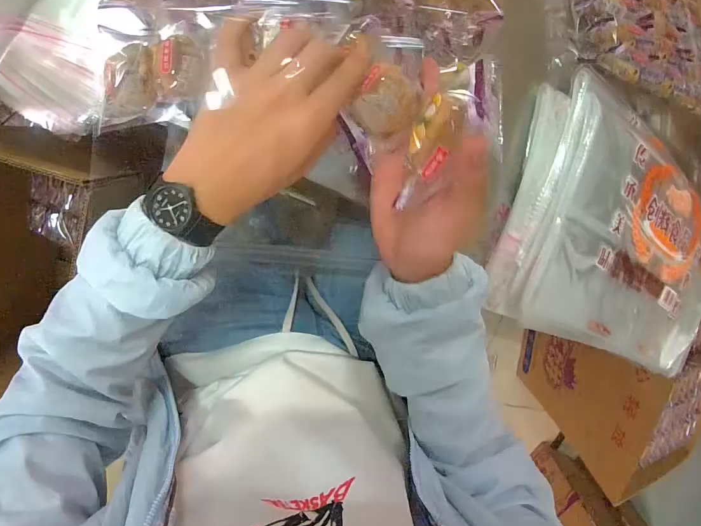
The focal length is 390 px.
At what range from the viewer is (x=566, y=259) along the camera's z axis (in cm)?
35.8

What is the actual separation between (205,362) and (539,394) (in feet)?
3.347

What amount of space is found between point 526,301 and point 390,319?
16.8 cm

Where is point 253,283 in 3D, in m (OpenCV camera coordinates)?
(-0.110, 0.024, 0.437)

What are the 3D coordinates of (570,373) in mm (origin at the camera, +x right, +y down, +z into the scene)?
(612, 280, 904)

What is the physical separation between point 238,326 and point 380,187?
0.743 ft

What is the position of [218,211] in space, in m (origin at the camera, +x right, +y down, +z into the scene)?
(-0.083, -0.033, 0.239)

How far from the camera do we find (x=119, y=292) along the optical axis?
21.8 centimetres

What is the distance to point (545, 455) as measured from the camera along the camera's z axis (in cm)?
128.9

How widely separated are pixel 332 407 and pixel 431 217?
0.196m

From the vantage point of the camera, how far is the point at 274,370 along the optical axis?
0.357m

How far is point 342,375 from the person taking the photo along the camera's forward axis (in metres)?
0.381

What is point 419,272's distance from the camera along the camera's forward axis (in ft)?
0.893

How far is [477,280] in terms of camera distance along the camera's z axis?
0.294 metres

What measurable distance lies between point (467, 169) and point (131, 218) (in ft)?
0.685

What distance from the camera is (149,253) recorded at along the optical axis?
0.220m

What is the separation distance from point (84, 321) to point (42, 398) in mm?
67

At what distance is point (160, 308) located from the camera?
23.4 cm
